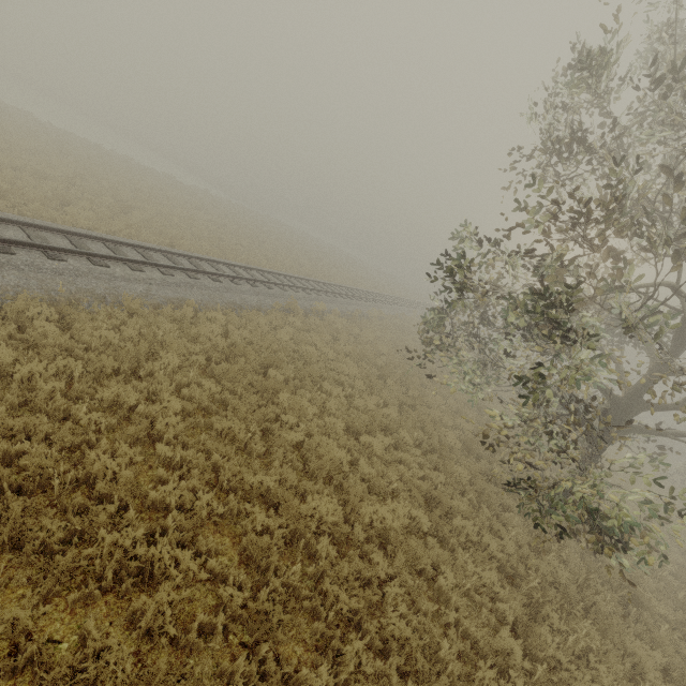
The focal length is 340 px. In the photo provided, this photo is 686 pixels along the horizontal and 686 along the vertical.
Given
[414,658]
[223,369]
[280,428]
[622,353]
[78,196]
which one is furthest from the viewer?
[78,196]

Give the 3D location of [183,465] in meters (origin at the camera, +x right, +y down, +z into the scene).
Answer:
(-2.78, 2.15, 6.00)

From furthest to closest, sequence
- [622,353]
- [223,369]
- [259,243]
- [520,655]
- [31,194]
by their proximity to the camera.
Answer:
[259,243], [31,194], [622,353], [223,369], [520,655]

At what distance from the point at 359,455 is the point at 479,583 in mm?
3764

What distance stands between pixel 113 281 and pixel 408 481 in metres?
10.2

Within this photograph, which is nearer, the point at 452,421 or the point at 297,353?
the point at 297,353

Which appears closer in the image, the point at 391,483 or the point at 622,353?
the point at 391,483

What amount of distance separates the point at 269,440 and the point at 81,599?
4.40m

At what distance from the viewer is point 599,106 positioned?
8.30 m

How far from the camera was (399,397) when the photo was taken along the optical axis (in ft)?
44.6

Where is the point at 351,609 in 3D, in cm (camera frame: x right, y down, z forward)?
(12, 383, 493)

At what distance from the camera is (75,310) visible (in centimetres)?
812

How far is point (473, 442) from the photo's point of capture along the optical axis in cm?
1231

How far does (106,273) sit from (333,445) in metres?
8.32

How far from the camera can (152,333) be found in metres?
8.77

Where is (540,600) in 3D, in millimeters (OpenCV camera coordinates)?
(3980, 5188, 6902)

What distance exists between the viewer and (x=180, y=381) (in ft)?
26.3

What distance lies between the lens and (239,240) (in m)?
24.8

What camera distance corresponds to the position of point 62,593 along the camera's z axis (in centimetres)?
404

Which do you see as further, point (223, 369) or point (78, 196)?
point (78, 196)

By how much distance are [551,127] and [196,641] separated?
1137 centimetres

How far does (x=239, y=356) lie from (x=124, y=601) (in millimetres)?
6553
